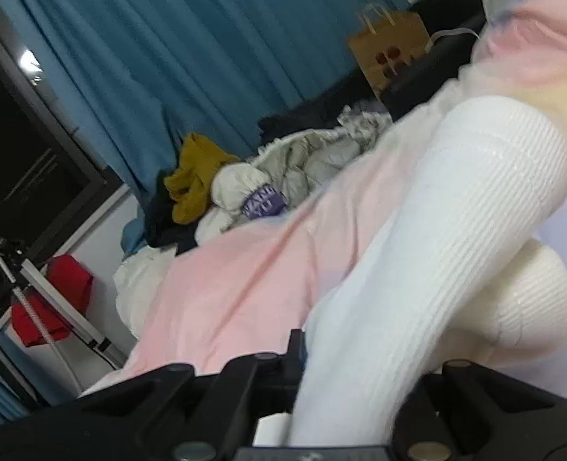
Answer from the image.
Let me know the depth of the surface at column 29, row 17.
4.1 feet.
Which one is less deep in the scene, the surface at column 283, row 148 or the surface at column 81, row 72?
The surface at column 283, row 148.
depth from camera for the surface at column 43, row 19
4.2 feet.
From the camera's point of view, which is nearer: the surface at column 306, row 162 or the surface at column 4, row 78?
The surface at column 306, row 162.
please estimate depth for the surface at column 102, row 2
4.6 feet.
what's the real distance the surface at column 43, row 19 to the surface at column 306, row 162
4.3 feet.
